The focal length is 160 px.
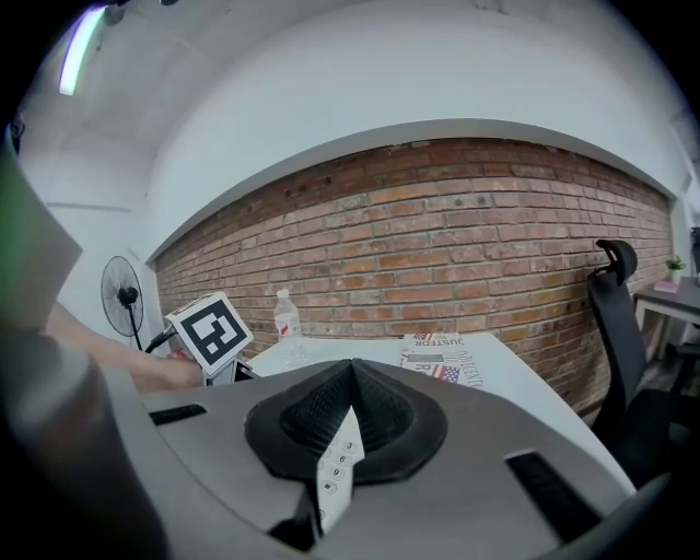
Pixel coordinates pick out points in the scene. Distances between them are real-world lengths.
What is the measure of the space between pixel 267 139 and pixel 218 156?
0.359m

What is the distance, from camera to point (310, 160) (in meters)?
0.515

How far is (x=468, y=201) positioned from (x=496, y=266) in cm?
23.4

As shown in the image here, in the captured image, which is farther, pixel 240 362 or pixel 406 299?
pixel 406 299

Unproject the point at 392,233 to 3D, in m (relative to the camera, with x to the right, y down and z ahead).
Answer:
(0.135, -0.154, 0.541)

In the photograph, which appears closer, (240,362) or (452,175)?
(240,362)

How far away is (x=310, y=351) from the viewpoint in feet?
1.780

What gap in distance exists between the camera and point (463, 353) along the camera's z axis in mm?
339

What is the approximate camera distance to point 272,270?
696mm

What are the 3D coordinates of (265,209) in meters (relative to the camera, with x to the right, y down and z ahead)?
(-0.407, -0.325, 0.687)

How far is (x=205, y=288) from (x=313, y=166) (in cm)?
102.6

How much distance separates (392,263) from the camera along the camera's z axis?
21.60 inches

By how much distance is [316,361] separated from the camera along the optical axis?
1.551 feet

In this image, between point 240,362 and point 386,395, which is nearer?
point 386,395

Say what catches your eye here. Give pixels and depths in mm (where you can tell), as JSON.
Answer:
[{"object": "telephone keypad", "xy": [335, 459]}, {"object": "marker cube", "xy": [213, 331], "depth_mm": 133}, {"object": "water bottle", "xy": [286, 318]}, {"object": "white table", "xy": [510, 370]}, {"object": "newspaper", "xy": [443, 359], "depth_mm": 338}]

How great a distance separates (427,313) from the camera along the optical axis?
1.732 feet

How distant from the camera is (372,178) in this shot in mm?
541

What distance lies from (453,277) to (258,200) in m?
0.894
